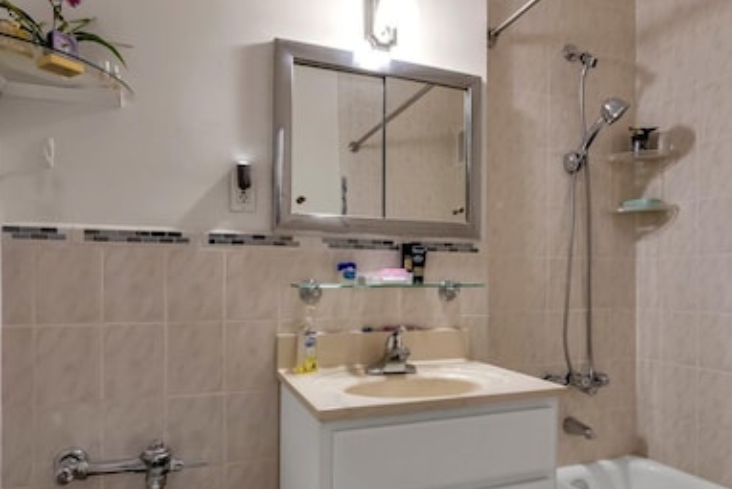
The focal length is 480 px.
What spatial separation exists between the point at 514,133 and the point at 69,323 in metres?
1.59

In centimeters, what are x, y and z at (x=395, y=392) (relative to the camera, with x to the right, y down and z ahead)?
(9, 45, 141)

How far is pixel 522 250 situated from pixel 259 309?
102cm

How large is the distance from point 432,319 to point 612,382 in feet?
3.06

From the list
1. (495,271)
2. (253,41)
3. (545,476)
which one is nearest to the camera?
(545,476)

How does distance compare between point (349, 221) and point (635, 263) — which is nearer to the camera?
point (349, 221)

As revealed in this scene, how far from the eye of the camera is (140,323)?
134 cm

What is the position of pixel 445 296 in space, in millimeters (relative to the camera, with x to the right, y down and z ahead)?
(277, 183, 1635)

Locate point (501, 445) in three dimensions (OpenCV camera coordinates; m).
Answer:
(0.35, 0.51, 1.18)

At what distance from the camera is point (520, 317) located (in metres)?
1.82

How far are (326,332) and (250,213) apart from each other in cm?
43

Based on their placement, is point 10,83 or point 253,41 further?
point 253,41

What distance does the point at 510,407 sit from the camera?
120 centimetres

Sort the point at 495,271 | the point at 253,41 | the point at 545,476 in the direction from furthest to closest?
the point at 495,271, the point at 253,41, the point at 545,476

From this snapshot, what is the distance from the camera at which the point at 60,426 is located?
1271mm

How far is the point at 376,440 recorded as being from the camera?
1071 millimetres

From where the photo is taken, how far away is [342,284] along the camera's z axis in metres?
1.45

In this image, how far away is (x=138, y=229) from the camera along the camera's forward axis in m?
1.36

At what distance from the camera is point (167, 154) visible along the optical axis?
140cm

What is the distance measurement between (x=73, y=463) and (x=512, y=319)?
1467 millimetres

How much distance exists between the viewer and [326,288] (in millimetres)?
1509

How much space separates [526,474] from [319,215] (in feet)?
3.06

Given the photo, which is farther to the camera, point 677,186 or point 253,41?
point 677,186
